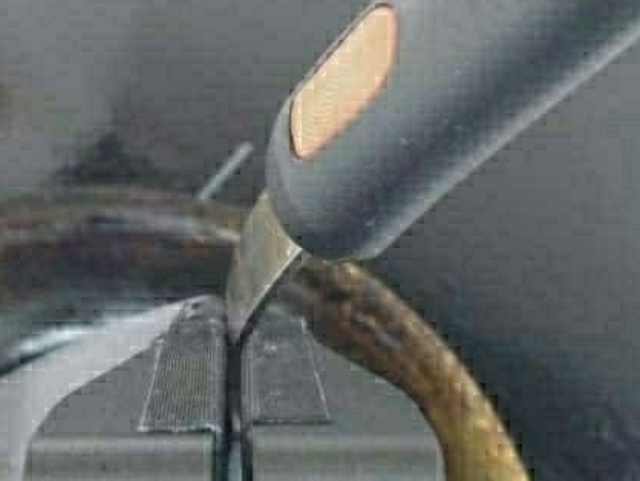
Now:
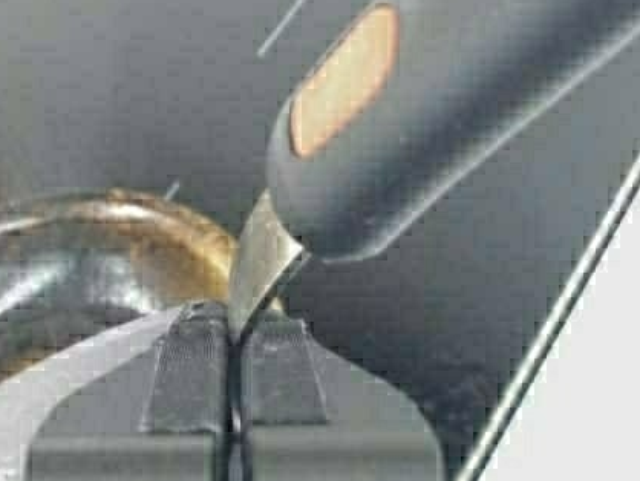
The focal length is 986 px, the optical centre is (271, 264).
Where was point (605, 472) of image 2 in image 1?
out of view
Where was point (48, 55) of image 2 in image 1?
out of view
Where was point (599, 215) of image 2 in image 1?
out of view
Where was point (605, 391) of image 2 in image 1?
out of view
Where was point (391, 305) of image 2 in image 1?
[539, 364]
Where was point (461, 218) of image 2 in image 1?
out of view
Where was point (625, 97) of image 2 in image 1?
out of view
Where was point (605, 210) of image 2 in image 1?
out of view
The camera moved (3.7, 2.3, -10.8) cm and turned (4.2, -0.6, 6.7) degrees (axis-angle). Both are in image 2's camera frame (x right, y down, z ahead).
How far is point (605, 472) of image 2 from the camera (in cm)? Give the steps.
In image 1: out of view, so can't triangulate
Depth by eye ≈ 33.5 cm
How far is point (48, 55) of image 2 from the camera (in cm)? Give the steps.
In image 1: out of view, so can't triangulate
Depth by eye ≈ 50.1 cm
